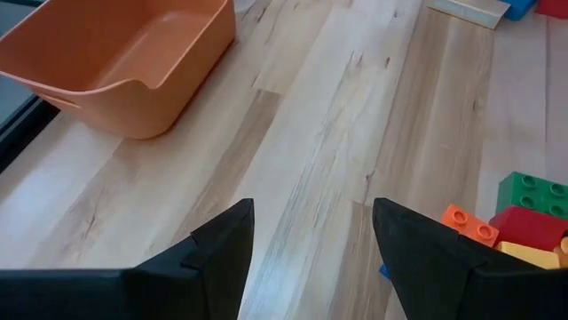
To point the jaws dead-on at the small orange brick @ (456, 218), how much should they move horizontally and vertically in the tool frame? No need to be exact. Move 10 centimeters right and 4 centimeters down.
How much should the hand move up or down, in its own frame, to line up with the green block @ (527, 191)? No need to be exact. Shift 3 centimeters down.
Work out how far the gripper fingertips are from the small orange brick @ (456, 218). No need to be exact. That's about 13 centimeters.
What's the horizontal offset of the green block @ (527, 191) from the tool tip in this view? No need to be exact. 15 centimeters right, approximately.
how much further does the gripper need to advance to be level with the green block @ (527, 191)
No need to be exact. 8 centimeters from the fingertips.
